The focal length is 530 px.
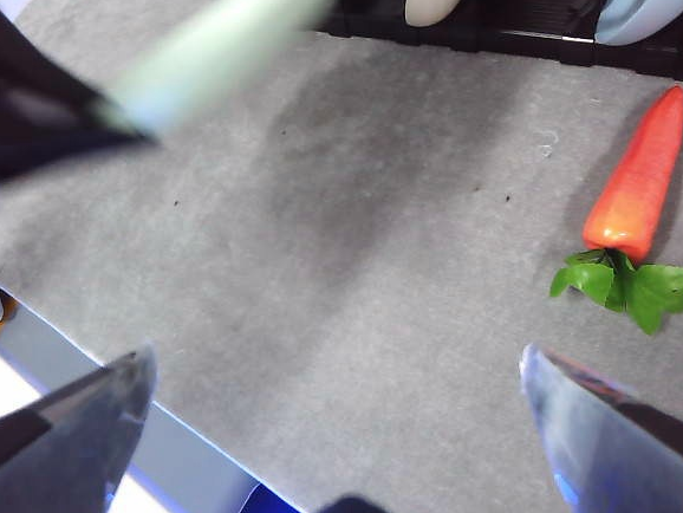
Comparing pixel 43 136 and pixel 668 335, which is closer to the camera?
pixel 43 136

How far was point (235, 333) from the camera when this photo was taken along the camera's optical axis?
16.71 inches

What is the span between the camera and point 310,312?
1.341 feet

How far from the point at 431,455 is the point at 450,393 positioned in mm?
41

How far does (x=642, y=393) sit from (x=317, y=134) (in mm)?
324

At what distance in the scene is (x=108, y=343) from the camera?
0.47 metres

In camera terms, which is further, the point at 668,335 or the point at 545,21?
the point at 545,21

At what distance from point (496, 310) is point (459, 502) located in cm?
12.3

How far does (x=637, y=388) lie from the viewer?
311 mm

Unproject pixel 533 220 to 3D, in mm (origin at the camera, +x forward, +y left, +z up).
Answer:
(376, -136, 25)

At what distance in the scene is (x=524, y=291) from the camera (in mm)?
358

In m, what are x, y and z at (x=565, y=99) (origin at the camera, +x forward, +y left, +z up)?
(0.409, -0.171, 0.120)

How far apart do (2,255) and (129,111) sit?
1.396 feet

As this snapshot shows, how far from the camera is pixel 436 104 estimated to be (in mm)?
450

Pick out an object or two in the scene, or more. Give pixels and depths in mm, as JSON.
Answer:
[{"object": "carrot", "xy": [638, 200], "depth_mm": 324}, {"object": "table", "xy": [346, 283], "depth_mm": 408}]

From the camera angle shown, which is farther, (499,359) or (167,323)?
(167,323)

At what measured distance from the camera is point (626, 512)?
0.09 metres

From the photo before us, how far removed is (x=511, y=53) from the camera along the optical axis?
444 millimetres
